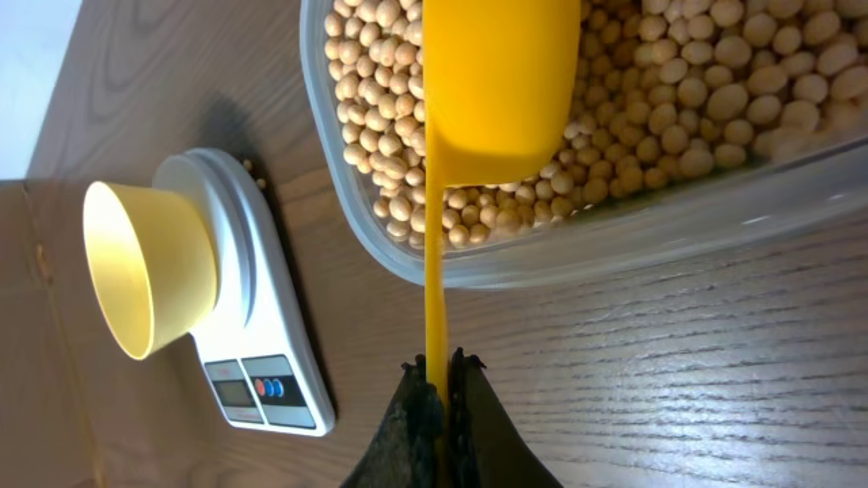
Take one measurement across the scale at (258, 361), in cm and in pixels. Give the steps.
Actual size ~ 21.4 cm
Edge pixels: (192, 149), (280, 431)
Size in pixels = sqrt((280 - 192)**2 + (431 - 149)**2) = 295 px
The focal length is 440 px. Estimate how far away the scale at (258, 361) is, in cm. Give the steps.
Depth = focal length * actual size / size in pixels = 440 * 21.4 / 295 = 31.9 cm
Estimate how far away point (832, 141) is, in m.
0.088
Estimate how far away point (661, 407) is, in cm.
16.3
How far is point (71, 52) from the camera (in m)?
0.543
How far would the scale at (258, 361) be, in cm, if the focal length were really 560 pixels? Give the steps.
Depth = focal length * actual size / size in pixels = 560 * 21.4 / 295 = 40.6 cm
